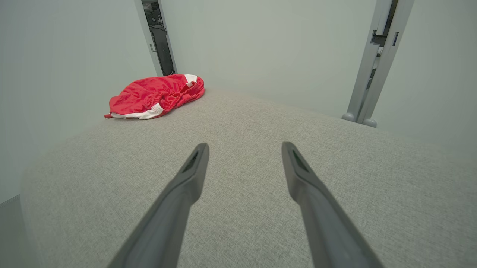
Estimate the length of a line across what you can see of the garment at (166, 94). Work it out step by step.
Actual size ≈ 24.0 cm
Edge pixels: (109, 104), (204, 89)
Size in the image = √((204 - 109)² + (104 - 89)²) = 96 px
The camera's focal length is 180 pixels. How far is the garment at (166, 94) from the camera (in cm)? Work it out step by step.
Distance = focal length × actual size / size in the image = 180 × 24.0 / 96 = 45.0 cm
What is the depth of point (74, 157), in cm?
34.0
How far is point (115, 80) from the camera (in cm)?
76.4
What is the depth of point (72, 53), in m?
0.636
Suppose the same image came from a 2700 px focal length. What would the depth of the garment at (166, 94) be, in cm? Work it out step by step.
Distance = focal length × actual size / size in the image = 2700 × 24.0 / 96 = 675.0 cm
